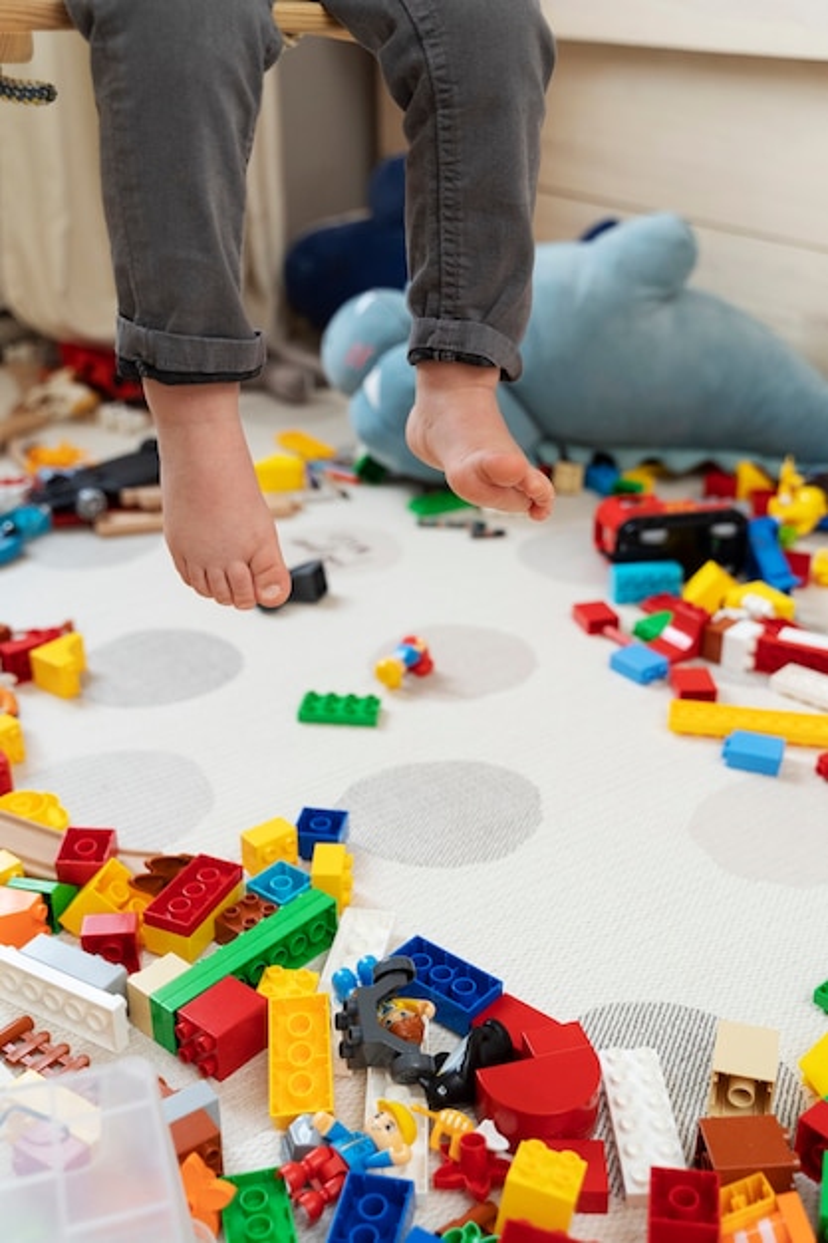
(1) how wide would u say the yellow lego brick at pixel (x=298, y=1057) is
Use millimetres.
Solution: Probably around 30 millimetres.
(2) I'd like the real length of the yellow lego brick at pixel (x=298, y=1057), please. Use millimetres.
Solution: That's around 63 millimetres.
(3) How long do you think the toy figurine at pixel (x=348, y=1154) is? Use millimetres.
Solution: Roughly 66 millimetres at its longest.
